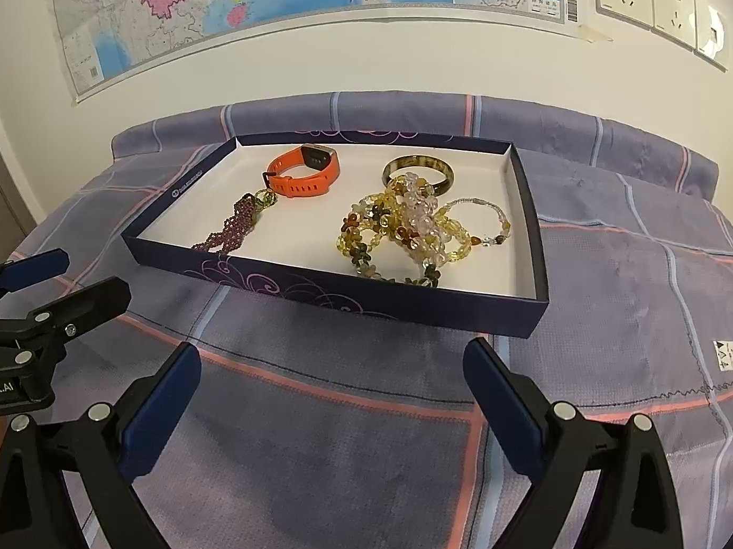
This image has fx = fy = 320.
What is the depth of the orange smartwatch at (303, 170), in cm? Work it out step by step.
Physical span ≈ 6.6 cm
Edges: (263, 174), (339, 167)
Span in the image = √((339 − 263)² + (174 − 167)²) = 76 px
Distance = focal length × physical span / span in the image = 320 × 6.6 / 76 = 27.8 cm
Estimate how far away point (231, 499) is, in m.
0.108
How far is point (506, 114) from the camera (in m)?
0.305
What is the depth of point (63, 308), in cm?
9.7
